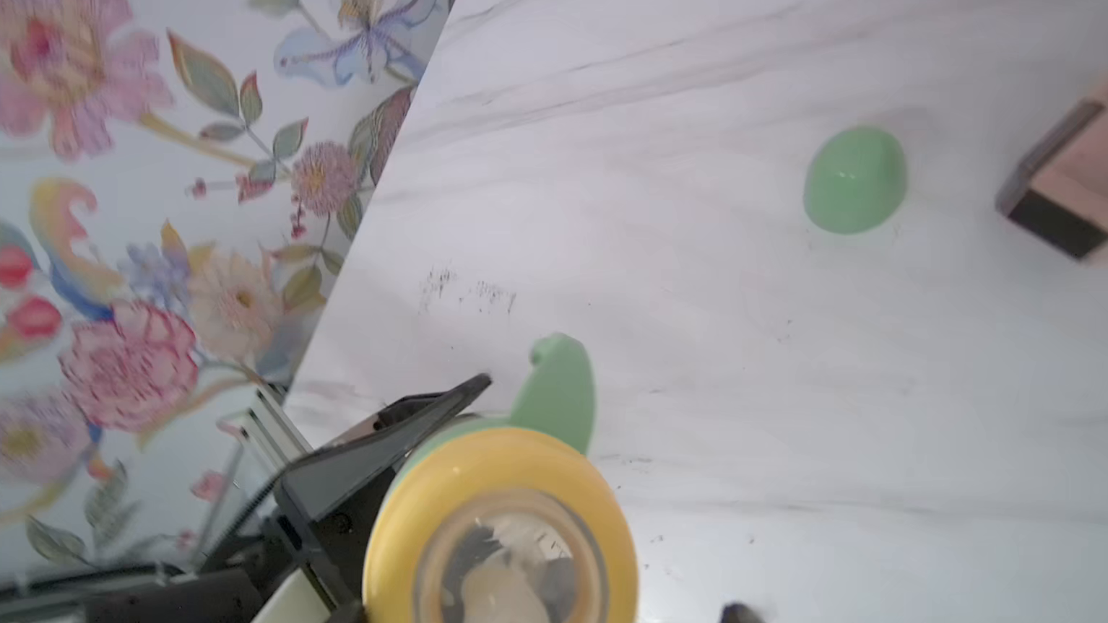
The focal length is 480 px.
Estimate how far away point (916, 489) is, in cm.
29.7
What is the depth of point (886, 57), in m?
0.34
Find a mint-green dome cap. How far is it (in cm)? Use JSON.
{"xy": [854, 179], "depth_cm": 29.7}
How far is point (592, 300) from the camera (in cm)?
43.3
